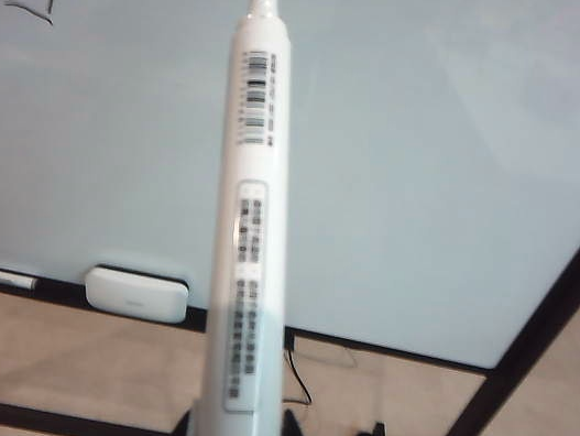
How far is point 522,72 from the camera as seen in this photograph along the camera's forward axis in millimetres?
458

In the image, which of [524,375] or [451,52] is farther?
[524,375]

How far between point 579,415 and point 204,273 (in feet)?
4.63

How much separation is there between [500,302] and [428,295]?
0.09 metres

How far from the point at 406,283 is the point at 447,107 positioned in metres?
0.23

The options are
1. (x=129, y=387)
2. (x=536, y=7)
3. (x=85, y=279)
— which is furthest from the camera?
(x=129, y=387)

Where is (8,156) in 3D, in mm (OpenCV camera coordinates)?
(-316, -69, 565)

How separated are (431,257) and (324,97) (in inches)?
9.28

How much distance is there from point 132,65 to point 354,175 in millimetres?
250

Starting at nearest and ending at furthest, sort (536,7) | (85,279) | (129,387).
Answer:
(536,7), (85,279), (129,387)

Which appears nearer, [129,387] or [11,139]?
[11,139]

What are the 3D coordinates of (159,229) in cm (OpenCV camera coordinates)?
(-15.9, 1.4, 60.7)

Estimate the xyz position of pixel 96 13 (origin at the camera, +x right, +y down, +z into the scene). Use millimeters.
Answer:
(-178, -187, 463)

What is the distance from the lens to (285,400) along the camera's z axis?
137.0 cm

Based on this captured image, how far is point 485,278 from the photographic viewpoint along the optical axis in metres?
0.60

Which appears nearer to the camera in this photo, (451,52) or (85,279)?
(451,52)

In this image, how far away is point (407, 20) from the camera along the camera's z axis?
1.445 ft

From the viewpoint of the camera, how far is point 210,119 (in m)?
0.52

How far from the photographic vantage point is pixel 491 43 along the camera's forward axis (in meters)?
0.45

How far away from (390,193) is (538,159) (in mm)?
149

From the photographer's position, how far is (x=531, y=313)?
0.63m

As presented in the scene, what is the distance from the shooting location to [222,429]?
0.288 ft

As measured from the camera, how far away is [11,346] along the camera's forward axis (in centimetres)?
135.2
